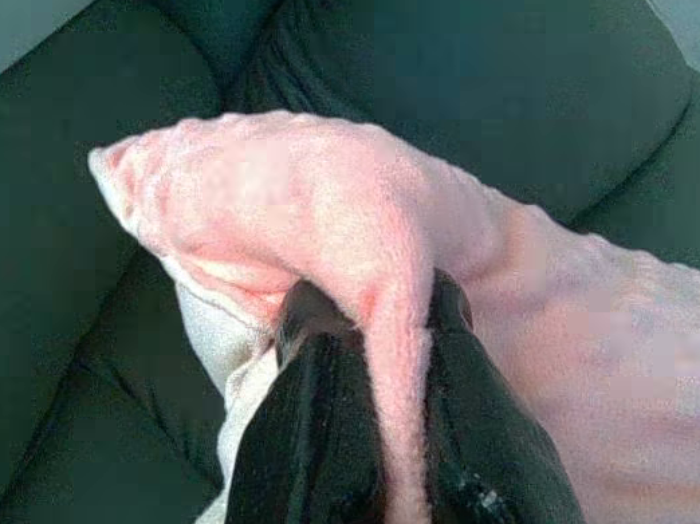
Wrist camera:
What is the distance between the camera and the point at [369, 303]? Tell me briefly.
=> 7.6 cm from the camera.
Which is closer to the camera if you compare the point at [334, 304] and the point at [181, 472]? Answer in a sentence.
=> The point at [334, 304] is the nearer one.
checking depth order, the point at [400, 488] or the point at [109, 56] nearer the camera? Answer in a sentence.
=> It's the point at [400, 488].
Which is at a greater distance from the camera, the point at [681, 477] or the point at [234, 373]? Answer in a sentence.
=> The point at [234, 373] lies farther out.
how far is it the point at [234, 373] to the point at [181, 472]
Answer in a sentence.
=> That's roughly 31.9 cm.
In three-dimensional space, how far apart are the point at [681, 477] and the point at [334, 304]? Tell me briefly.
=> Looks like 7.6 cm.
